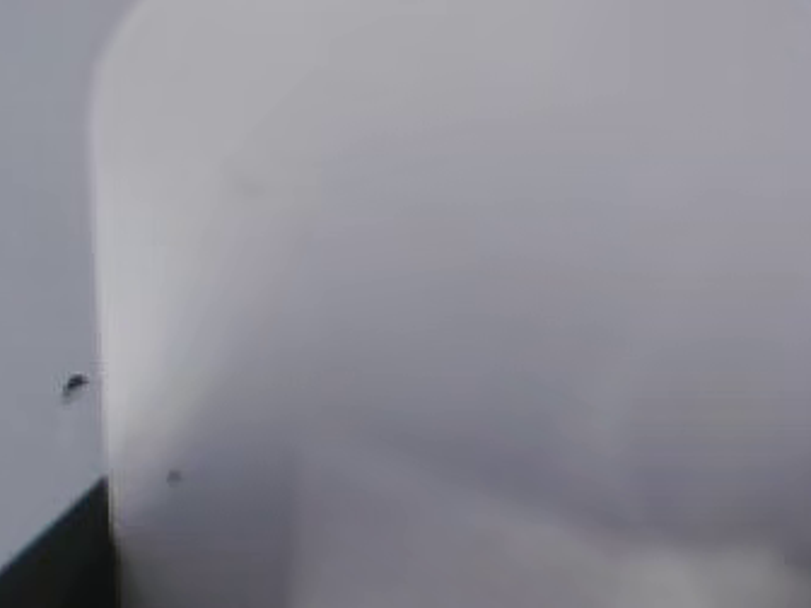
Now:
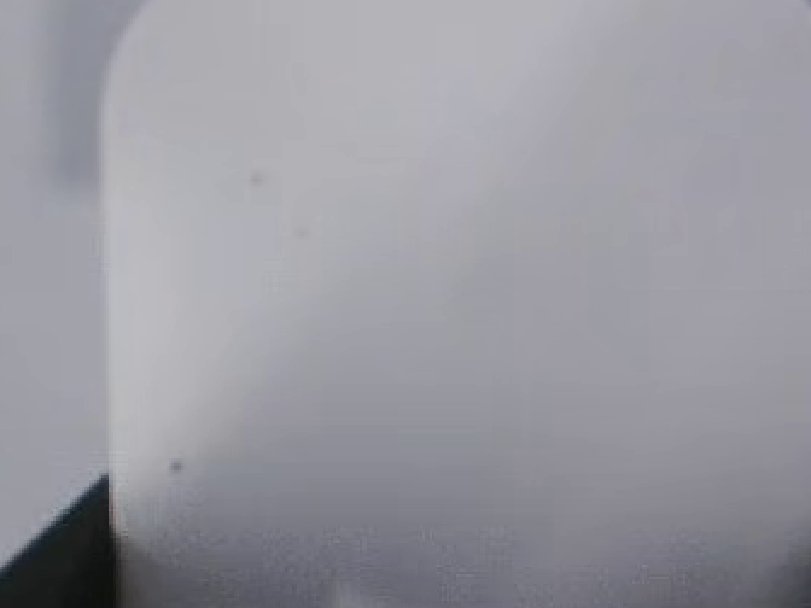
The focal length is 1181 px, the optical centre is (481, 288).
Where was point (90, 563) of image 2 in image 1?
on the gripper
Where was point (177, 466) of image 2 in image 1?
moved
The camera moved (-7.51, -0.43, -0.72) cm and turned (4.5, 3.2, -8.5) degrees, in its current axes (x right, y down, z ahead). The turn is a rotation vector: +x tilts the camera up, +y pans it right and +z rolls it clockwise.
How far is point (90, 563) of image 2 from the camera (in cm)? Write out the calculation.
In image 1: it moves with the camera, so can't triangulate
Estimated depth ~ 9.4 cm
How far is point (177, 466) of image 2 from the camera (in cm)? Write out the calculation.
In image 1: it moved, so can't triangulate
Estimated depth ~ 9.6 cm
